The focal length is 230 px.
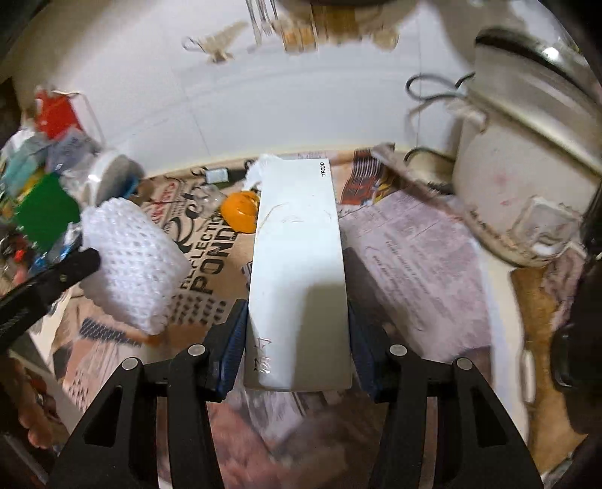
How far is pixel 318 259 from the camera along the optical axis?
0.399ft

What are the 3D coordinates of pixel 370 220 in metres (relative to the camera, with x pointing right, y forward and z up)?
(0.111, 0.321, 0.040)

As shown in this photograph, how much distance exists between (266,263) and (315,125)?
35.9 cm

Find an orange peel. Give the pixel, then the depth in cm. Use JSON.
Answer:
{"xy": [241, 211], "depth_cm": 34.2}

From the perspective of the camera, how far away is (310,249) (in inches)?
4.91

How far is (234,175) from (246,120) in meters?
0.119

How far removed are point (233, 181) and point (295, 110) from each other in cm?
19.0

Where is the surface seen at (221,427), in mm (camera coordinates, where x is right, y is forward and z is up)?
(-76, 178, -187)

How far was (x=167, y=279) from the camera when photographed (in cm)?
14.6

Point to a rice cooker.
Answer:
(527, 181)

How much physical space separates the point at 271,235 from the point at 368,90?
347 millimetres

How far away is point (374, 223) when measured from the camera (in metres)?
0.316

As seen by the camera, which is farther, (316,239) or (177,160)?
(177,160)

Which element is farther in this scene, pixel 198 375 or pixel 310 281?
pixel 310 281

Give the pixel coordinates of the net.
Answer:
[132, 263]

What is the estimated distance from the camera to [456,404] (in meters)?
0.046

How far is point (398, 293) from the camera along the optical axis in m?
0.243

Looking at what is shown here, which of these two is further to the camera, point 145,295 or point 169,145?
point 169,145

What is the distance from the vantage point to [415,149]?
0.361 meters

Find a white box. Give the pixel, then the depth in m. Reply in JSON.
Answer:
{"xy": [297, 263], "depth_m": 0.121}

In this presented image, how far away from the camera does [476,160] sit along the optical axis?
0.203m
